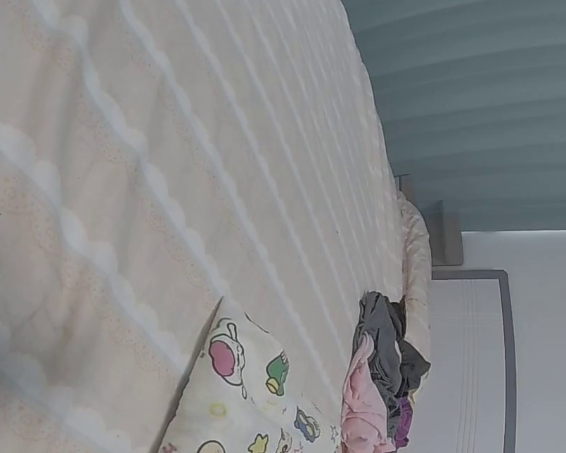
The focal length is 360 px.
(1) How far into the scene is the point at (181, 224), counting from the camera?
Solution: Roughly 0.259 m from the viewpoint.
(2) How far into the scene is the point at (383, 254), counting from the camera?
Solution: Roughly 1.029 m from the viewpoint.
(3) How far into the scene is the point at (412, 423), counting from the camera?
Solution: Roughly 1.285 m from the viewpoint.
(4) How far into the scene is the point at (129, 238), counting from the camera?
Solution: Roughly 0.209 m from the viewpoint.
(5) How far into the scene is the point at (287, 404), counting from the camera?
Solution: Roughly 0.319 m from the viewpoint.
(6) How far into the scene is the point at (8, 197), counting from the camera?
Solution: Roughly 0.138 m from the viewpoint.
